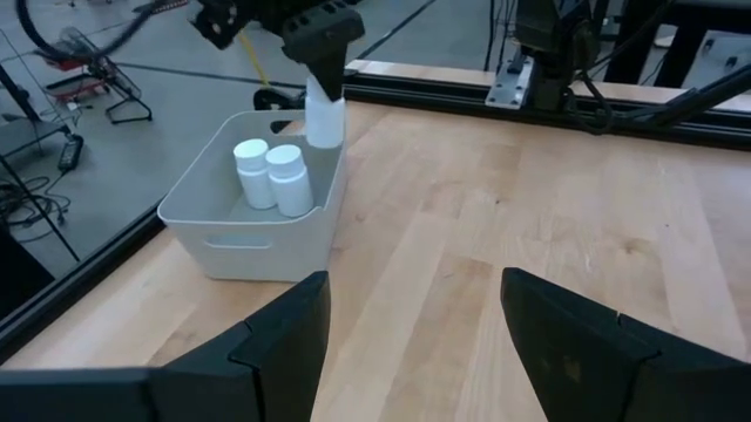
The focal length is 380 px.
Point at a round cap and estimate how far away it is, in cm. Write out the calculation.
Position in the image: (251, 148)
Opposite edges: (235, 154), (265, 154)
Span in the image = 265 - 235 = 30 px
Real span ~ 3.1 cm
Distance = focal length * real span / span in the image = 380 * 3.1 / 30 = 39.3 cm
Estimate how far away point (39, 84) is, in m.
2.821
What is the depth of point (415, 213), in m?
0.412
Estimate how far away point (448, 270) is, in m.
0.351
